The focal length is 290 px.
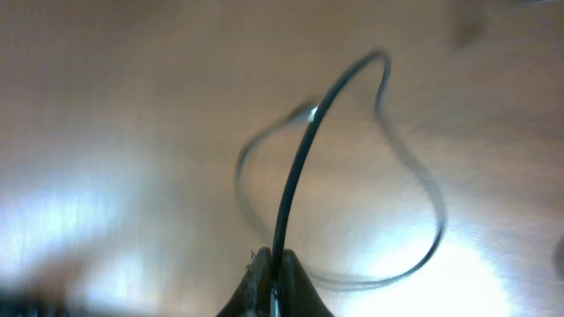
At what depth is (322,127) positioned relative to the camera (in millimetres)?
338

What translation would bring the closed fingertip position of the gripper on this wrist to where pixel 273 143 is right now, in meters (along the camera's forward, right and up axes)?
(0.256, -0.007, 0.052)

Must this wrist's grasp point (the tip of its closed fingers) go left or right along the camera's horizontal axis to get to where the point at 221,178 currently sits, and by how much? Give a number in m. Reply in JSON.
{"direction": "left", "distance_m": 0.074}

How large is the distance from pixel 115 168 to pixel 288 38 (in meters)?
0.29

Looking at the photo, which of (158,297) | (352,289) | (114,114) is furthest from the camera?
(158,297)

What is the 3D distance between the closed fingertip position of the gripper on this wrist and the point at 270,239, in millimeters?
281

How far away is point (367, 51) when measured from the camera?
12.58 inches

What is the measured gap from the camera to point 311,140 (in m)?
0.34

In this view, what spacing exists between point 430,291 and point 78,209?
1.589 feet

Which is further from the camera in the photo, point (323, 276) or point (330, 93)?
point (323, 276)

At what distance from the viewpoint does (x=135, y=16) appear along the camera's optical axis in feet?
1.18

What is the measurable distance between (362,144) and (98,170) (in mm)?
357

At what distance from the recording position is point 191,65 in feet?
1.17

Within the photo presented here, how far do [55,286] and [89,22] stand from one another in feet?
1.29

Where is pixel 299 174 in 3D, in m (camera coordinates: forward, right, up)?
(0.350, 0.024, -0.021)

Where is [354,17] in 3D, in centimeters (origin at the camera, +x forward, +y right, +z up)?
(31.8, 8.4, 15.7)

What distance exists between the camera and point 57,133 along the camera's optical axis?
0.40 meters

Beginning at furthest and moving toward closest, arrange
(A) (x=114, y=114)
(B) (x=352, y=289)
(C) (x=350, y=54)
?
1. (A) (x=114, y=114)
2. (B) (x=352, y=289)
3. (C) (x=350, y=54)

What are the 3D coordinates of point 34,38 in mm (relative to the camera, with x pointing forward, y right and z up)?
(388, -335, 164)

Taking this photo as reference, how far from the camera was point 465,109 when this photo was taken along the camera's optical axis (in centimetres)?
31.0

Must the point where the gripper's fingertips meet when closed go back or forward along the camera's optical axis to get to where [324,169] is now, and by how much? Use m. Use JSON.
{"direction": "forward", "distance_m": 0.249}

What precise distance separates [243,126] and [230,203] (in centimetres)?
10.1

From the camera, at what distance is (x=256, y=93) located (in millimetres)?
346

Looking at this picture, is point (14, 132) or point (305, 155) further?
point (14, 132)

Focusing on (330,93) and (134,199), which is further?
(134,199)

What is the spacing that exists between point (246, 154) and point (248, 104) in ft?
0.20

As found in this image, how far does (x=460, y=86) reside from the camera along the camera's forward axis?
1.011ft
